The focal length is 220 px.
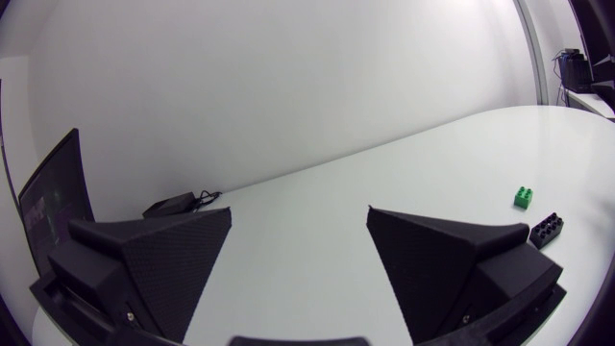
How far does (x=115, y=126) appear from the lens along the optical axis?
30.65 inches

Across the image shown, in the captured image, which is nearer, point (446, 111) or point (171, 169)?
point (446, 111)

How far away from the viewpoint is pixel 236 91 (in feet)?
2.428

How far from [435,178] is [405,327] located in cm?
35.7

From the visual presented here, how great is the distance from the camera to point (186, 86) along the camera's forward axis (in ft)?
2.403

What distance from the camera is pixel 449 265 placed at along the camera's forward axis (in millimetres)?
48

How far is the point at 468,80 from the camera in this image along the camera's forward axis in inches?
27.25

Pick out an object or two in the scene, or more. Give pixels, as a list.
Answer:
- green brick [521, 196]

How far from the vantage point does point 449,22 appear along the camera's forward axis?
2.053 ft

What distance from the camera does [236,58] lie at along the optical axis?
2.312ft

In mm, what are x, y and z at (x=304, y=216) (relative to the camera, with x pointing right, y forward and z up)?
(16, 487, -138)

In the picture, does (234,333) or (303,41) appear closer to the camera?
(234,333)

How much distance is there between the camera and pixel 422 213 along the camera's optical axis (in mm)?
339

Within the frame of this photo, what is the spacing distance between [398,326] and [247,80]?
2.556ft

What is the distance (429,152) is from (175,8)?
3.508ft

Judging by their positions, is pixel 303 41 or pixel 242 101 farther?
pixel 242 101

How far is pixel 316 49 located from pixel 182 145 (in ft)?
2.086

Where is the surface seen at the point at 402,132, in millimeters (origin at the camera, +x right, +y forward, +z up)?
(403, 768, 93)
